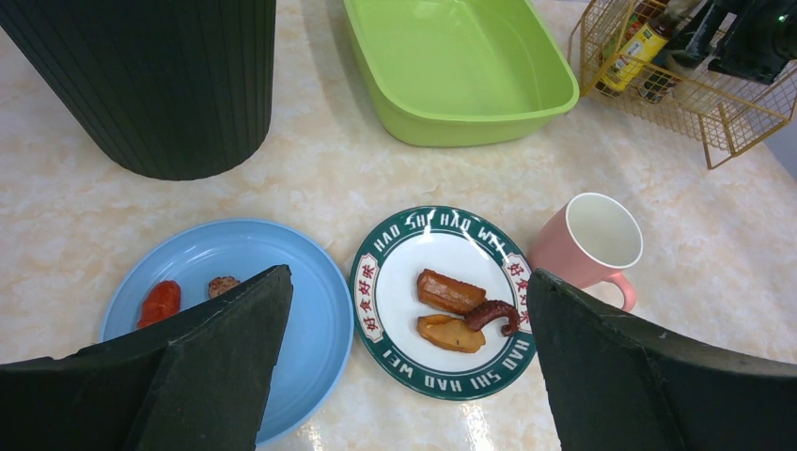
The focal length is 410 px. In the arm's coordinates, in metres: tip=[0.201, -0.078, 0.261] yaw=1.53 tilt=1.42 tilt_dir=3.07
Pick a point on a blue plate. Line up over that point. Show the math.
Blue plate: at (233, 248)
Going straight down, the gripper lands at: (344, 390)
Gap right in the picture ≈ -0.117 m
Gap up in the picture ≈ 0.119 m
Picture right, in the arm's axes = (cos(yaw), sin(yaw)) = (cos(1.53), sin(1.53)) = (0.041, 0.999)
Picture up, in the arm's axes = (-sin(yaw), cos(yaw)) = (-0.999, 0.041)
Move = gap right × picture right + gap up × picture up = -0.117 × (0.041, 0.999) + 0.119 × (-0.999, 0.041) = (-0.124, -0.112) m
Goal = tip + move = (0.201, -0.078) + (-0.124, -0.112) = (0.077, -0.190) m
Distance to move = √((-0.124)² + (-0.112)²) = 0.167 m
Lined up before the move (within 0.02 m)? 0.167 ≥ 0.02, so no
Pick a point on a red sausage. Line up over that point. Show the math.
Red sausage: at (493, 309)
Going straight down, the gripper lands at: (344, 390)
Gap right in the picture ≈ 0.131 m
Gap up in the picture ≈ 0.070 m
Picture right, in the arm's axes = (cos(yaw), sin(yaw)) = (cos(1.53), sin(1.53)) = (0.041, 0.999)
Picture up, in the arm's axes = (-sin(yaw), cos(yaw)) = (-0.999, 0.041)
Move = gap right × picture right + gap up × picture up = 0.131 × (0.041, 0.999) + 0.070 × (-0.999, 0.041) = (-0.065, 0.134) m
Goal = tip + move = (0.201, -0.078) + (-0.065, 0.134) = (0.136, 0.056) m
Distance to move = √((-0.065)² + 0.134²) = 0.149 m
Lined up before the move (within 0.02 m)? 0.149 ≥ 0.02, so no
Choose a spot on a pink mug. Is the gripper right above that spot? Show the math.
Pink mug: at (579, 260)
Going straight down, the gripper lands at: (344, 390)
Gap right in the picture ≈ 0.201 m
Gap up in the picture ≈ 0.107 m
Picture right, in the arm's axes = (cos(yaw), sin(yaw)) = (cos(1.53), sin(1.53)) = (0.041, 0.999)
Picture up, in the arm's axes = (-sin(yaw), cos(yaw)) = (-0.999, 0.041)
Move = gap right × picture right + gap up × picture up = 0.201 × (0.041, 0.999) + 0.107 × (-0.999, 0.041) = (-0.099, 0.205) m
Goal = tip + move = (0.201, -0.078) + (-0.099, 0.205) = (0.102, 0.127) m
Distance to move = √((-0.099)² + 0.205²) = 0.228 m
Lined up (within 0.02 m)? 0.228 ≥ 0.02, so no
